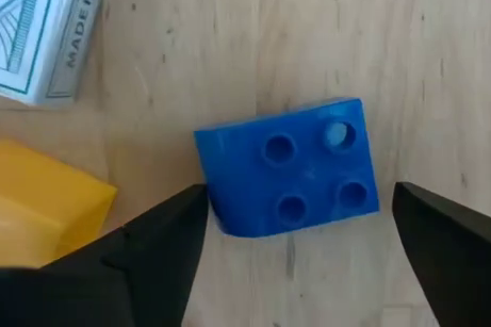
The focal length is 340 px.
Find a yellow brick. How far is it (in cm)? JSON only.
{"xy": [9, 210], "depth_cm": 7.7}
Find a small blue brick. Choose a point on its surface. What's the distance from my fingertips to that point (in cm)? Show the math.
Where the fingertips would meet: at (298, 195), depth: about 10.9 cm
Small blue brick: at (291, 166), depth: about 8.9 cm
Forward = object depth - fingertip depth = 8.9 - 10.9 = -2.0 cm
Right of the fingertips: about -0.4 cm
Down from the fingertips: about -1.1 cm
Distance = sqrt(forward^2 + right^2 + down^2) = sqrt((-2.0)^2 + (-0.4)^2 + (-1.1)^2) = 2.3 cm
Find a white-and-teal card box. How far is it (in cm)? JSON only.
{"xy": [9, 7], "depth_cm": 8.1}
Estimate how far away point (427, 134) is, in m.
0.108
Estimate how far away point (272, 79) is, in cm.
10.4
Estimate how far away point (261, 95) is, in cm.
10.5
